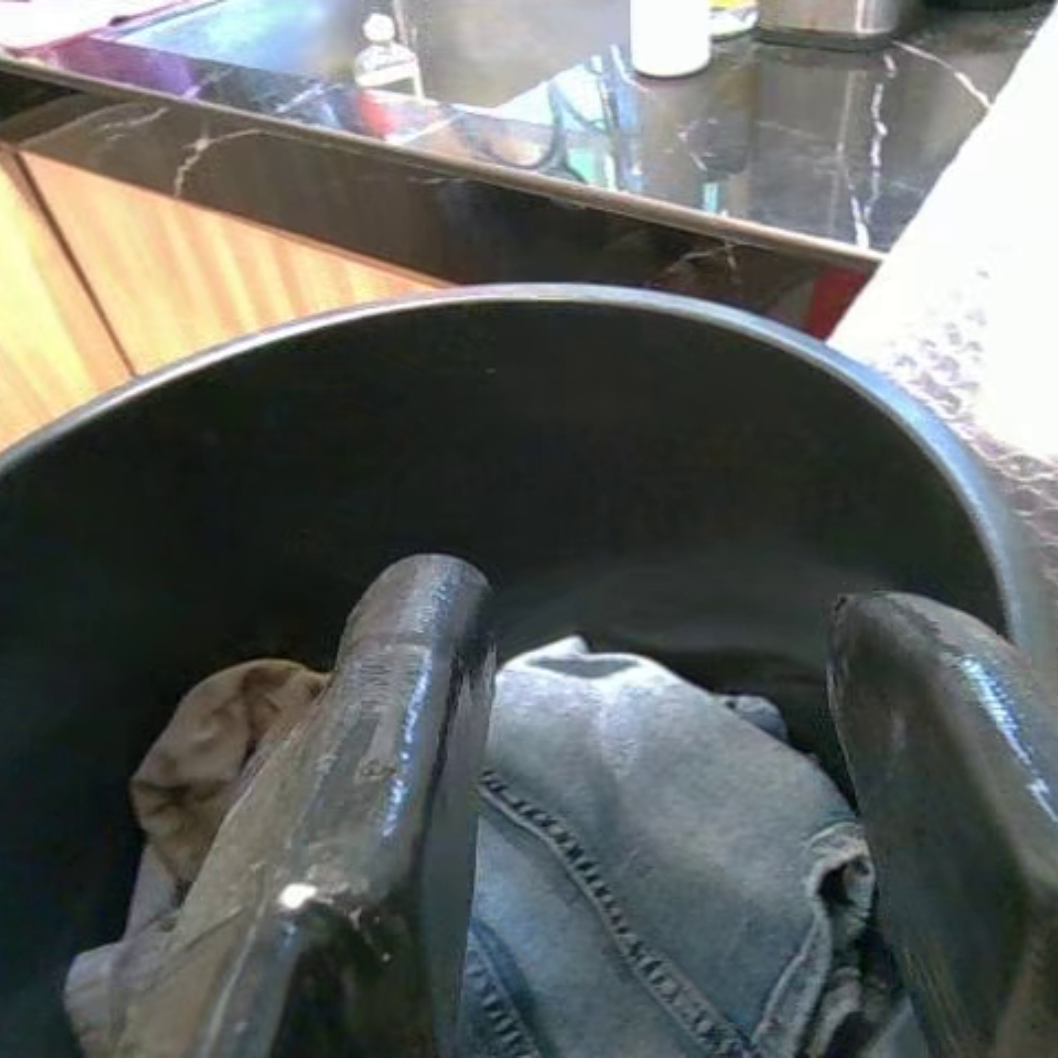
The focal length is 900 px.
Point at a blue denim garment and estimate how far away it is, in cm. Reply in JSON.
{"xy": [640, 860], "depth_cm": 31.9}
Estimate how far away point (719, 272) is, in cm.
48.4
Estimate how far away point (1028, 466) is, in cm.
25.6
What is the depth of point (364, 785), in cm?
6.1
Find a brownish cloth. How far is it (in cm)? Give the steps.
Position in the image: (199, 739)
Opposite edges: (149, 845), (276, 659)
Size in the image = √((276 − 149)² + (845 − 659)²) = 225 px
True size ≈ 7.8 cm
Depth = focal length × true size ÷ size in the image = 900 × 7.8 ÷ 225 = 31.2 cm
